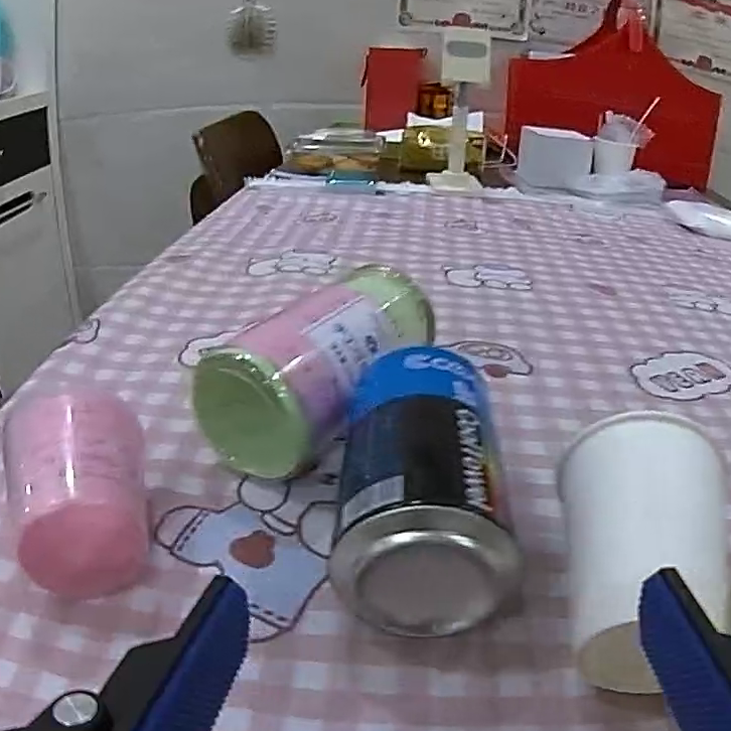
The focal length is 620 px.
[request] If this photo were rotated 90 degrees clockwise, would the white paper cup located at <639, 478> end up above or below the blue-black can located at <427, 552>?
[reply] Below
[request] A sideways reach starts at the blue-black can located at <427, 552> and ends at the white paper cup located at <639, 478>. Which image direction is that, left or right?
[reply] Right
